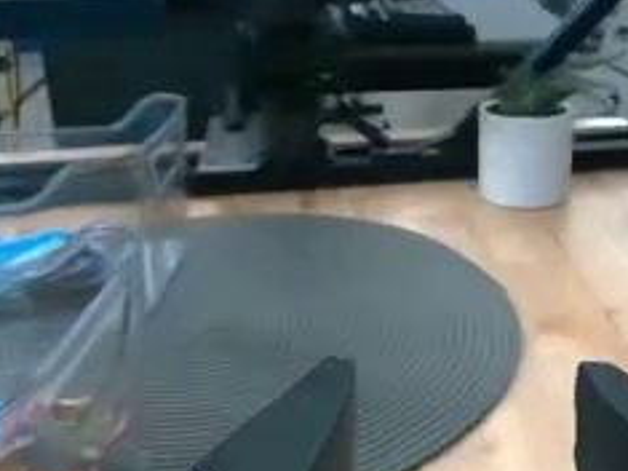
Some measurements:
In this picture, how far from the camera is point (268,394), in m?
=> 0.409 meters
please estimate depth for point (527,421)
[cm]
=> 38.9 centimeters
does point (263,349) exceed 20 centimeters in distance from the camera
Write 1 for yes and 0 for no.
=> 1
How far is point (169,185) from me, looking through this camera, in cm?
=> 54.5 centimeters
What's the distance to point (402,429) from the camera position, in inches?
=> 15.3 inches
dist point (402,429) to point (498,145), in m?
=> 0.298 meters
